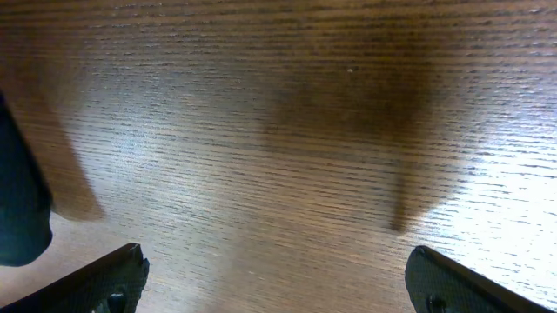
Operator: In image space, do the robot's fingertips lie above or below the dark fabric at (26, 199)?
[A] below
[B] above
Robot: [A] below
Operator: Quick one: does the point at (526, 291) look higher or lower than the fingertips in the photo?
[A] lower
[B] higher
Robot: [A] lower
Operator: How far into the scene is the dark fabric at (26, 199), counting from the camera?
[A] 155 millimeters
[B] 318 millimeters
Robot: [A] 155 millimeters
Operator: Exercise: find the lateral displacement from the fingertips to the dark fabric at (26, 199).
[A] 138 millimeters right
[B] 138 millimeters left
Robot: [B] 138 millimeters left
